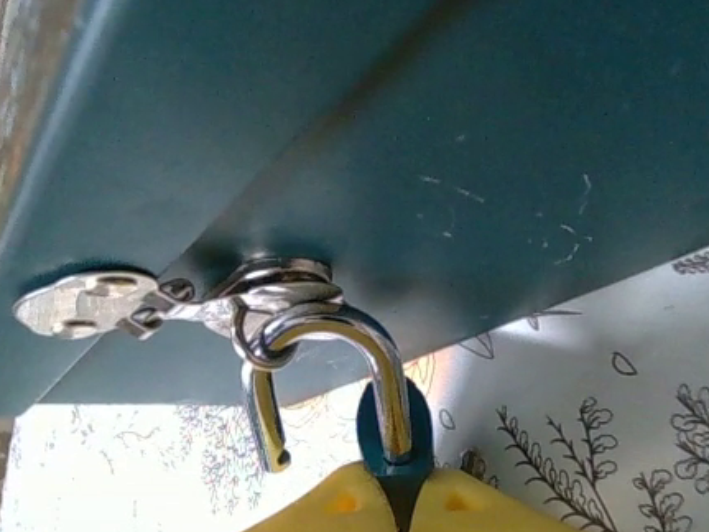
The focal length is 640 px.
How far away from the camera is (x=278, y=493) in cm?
16.3

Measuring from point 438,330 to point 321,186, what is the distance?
0.166 ft

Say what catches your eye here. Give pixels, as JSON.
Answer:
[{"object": "small silver ring", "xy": [247, 346]}]

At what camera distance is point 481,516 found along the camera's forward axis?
76 mm

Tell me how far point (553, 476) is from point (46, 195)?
77 millimetres

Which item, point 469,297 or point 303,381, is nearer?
point 469,297

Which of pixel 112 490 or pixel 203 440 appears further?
pixel 112 490

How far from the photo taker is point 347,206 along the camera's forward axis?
2.66 inches

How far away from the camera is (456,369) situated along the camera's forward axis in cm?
11.4

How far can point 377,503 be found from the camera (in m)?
0.080

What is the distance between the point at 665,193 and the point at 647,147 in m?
0.010

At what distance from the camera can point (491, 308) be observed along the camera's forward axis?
9.9 cm

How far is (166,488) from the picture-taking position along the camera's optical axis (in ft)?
0.760

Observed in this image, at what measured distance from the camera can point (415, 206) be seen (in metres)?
0.068

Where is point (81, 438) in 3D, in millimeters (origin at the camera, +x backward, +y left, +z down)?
(-355, 147, 93)

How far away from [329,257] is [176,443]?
17.5cm

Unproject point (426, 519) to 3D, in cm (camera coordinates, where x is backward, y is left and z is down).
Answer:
(-7.5, -0.9, 3.0)

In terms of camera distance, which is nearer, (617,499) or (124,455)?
(617,499)
